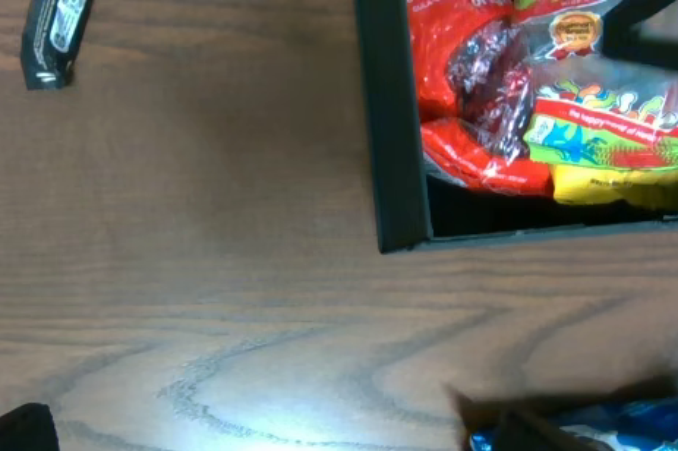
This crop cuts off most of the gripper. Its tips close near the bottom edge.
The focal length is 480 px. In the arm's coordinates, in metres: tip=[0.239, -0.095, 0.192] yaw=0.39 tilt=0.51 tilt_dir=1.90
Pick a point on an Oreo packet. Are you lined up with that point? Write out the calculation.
Oreo packet: at (53, 34)
Going straight down, the gripper lands at: (256, 337)
Gap right in the picture ≈ -0.122 m
Gap up in the picture ≈ 0.180 m
Picture right, in the arm's axes = (cos(yaw), sin(yaw)) = (cos(0.39), sin(0.39)) = (0.925, 0.380)
Picture up, in the arm's axes = (-sin(yaw), cos(yaw)) = (-0.380, 0.925)
Move = gap right × picture right + gap up × picture up = -0.122 × (0.925, 0.380) + 0.180 × (-0.380, 0.925) = (-0.181, 0.120) m
Goal = tip + move = (0.239, -0.095) + (-0.181, 0.120) = (0.058, 0.025) m
Length of the move = √((-0.181)² + 0.120²) = 0.217 m
Lined up (within 0.02 m)? 0.217 ≥ 0.02, so no
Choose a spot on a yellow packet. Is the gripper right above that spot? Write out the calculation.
Yellow packet: at (652, 189)
Going straight down, the gripper lands at: (256, 337)
Gap right in the picture ≈ 0.236 m
Gap up in the picture ≈ 0.090 m
Picture right, in the arm's axes = (cos(yaw), sin(yaw)) = (cos(0.39), sin(0.39)) = (0.925, 0.380)
Picture up, in the arm's axes = (-sin(yaw), cos(yaw)) = (-0.380, 0.925)
Move = gap right × picture right + gap up × picture up = 0.236 × (0.925, 0.380) + 0.090 × (-0.380, 0.925) = (0.184, 0.173) m
Goal = tip + move = (0.239, -0.095) + (0.184, 0.173) = (0.423, 0.078) m
Length of the move = √(0.184² + 0.173²) = 0.253 m
Lined up (within 0.02 m)? 0.253 ≥ 0.02, so no
